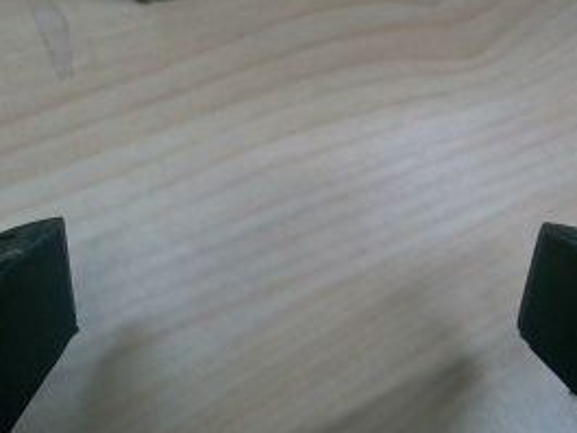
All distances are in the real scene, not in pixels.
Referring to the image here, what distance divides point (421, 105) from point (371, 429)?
9.0 cm

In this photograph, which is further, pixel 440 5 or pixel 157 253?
pixel 440 5

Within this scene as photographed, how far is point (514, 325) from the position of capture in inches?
4.48

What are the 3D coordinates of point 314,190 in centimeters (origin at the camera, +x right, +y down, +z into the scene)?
(0.7, -0.7, 12.6)

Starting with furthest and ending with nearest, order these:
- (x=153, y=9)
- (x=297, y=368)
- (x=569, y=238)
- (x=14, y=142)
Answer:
(x=153, y=9)
(x=14, y=142)
(x=297, y=368)
(x=569, y=238)

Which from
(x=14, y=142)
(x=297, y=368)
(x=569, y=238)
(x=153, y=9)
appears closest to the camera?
(x=569, y=238)

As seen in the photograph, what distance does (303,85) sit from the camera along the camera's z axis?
142mm

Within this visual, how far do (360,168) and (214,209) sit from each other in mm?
41

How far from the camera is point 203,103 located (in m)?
0.137

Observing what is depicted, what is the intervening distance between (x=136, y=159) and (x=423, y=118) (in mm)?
82

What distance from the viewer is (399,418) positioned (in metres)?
0.103

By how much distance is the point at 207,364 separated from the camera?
0.105 metres

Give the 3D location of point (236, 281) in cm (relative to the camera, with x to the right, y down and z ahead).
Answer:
(-1.3, 1.6, 11.4)

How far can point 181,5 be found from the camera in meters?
0.154

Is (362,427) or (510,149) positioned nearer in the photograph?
(362,427)

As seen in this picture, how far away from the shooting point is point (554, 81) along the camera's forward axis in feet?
0.485

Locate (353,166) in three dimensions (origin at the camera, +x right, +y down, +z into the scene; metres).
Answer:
(0.017, -0.014, 0.130)

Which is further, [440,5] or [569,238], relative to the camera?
[440,5]

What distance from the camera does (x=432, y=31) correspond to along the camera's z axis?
0.508ft

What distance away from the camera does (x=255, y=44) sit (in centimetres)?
14.9

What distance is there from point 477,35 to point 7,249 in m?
0.147

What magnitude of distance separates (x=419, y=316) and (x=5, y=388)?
0.283ft

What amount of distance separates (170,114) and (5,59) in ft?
0.190
